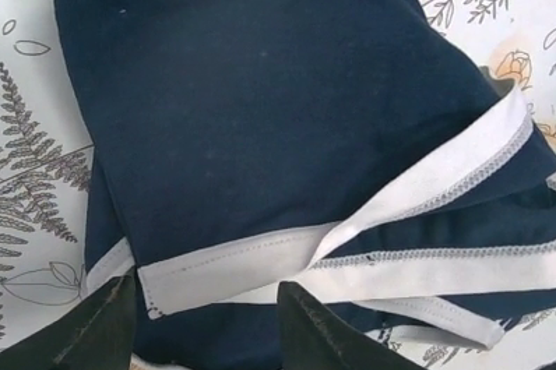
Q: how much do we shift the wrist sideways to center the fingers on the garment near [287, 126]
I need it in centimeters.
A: My estimate is 2 centimeters right.
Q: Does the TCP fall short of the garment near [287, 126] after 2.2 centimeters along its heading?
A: yep
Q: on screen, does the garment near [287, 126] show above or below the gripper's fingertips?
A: In the picture, the garment near [287, 126] is above the gripper's fingertips.
